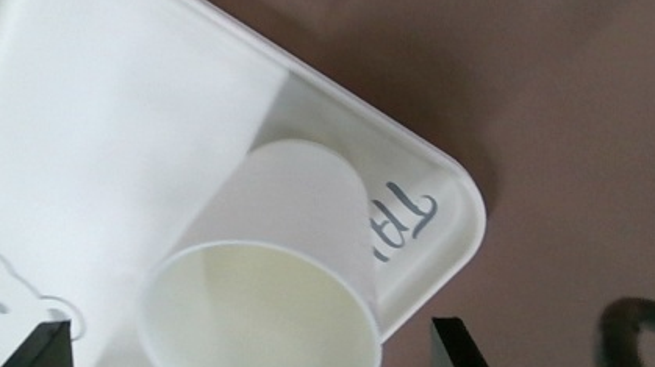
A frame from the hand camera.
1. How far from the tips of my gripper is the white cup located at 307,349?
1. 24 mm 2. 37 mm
2
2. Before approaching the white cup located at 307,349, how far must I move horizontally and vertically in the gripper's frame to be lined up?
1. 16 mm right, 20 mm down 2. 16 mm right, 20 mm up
1
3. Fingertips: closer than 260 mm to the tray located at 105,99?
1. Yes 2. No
1
